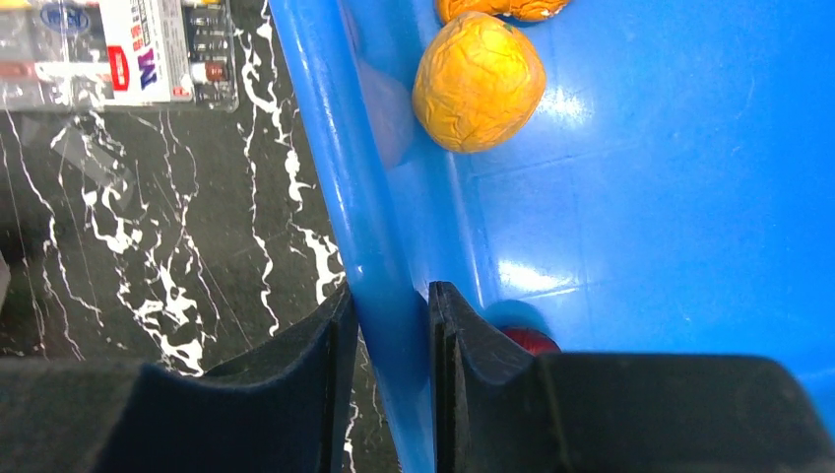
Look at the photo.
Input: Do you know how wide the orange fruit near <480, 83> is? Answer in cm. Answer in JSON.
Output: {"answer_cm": 5.5}
